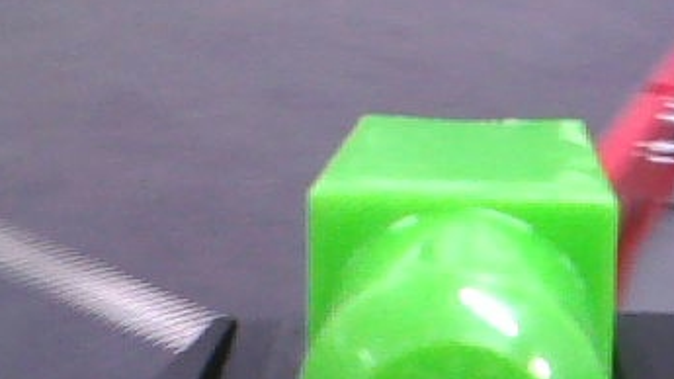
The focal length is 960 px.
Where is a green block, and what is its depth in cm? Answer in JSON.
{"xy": [450, 247], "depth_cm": 9.2}
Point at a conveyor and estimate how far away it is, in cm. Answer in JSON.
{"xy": [135, 71], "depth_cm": 92.9}
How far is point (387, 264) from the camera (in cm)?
9.2
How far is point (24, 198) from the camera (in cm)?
69.6
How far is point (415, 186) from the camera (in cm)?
10.0
